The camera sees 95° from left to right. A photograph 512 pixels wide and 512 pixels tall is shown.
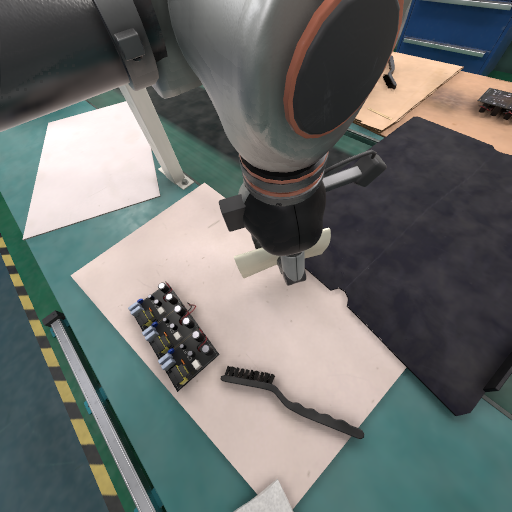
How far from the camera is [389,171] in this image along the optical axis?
46.4 centimetres

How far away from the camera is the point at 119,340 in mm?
351

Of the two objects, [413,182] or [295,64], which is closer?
[295,64]

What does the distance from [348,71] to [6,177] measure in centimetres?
84.7

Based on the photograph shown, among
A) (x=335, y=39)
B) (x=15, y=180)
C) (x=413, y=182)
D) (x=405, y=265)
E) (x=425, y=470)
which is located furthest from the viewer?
(x=15, y=180)

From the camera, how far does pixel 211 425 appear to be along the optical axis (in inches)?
11.12

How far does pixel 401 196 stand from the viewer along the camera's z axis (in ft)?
1.406

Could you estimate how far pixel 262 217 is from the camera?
0.604ft

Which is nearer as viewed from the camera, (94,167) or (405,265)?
(405,265)

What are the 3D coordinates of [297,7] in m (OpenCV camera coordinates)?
(0.012, -0.070, 0.066)

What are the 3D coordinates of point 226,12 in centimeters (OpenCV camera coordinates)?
(-0.9, -7.5, 7.2)

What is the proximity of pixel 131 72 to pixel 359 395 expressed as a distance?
35.9 cm

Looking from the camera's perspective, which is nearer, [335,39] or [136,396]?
[335,39]

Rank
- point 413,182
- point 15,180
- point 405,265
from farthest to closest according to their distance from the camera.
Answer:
point 15,180, point 413,182, point 405,265

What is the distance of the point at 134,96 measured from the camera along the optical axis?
367 millimetres

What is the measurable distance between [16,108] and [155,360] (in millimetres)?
309

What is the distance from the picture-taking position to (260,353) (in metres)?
0.319

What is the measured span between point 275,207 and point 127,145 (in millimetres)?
611

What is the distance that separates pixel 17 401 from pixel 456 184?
67.00 inches

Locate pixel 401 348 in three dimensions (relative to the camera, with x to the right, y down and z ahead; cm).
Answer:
(18.6, 11.9, 30.1)

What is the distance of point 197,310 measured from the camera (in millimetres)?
359

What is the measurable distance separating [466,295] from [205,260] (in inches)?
15.36

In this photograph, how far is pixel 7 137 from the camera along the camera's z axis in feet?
2.292
